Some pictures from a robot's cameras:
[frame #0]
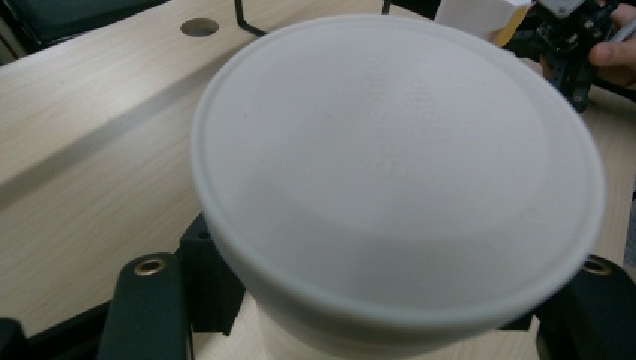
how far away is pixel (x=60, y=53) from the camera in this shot 36.3 cm, roughly.
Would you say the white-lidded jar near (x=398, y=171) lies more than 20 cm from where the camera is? No.
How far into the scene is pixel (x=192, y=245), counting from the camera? The depth is 8.7 cm.
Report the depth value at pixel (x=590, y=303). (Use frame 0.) About 6.9 cm.
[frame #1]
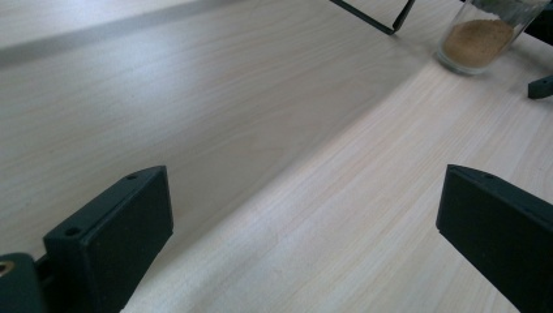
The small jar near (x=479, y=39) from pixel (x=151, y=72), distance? ~28.8 cm
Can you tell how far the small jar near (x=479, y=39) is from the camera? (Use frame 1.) Maybe 25.7 cm.
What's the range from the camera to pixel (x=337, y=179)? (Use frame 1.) Roughly 19.0 cm.
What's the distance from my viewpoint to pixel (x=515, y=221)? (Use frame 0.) Somewhere near 6.3 cm.
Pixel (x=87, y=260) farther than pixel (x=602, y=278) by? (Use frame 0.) 15.2 cm farther.
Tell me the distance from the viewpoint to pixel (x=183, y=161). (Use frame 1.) Depth: 17.8 cm.
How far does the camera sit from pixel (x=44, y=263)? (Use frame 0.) Roughly 22.3 cm from the viewpoint.
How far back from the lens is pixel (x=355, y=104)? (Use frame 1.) 23.9 cm from the camera.
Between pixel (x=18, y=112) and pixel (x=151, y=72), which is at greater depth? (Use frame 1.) It's pixel (x=151, y=72).
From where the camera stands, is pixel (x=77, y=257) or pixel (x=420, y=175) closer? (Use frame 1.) That's pixel (x=77, y=257).
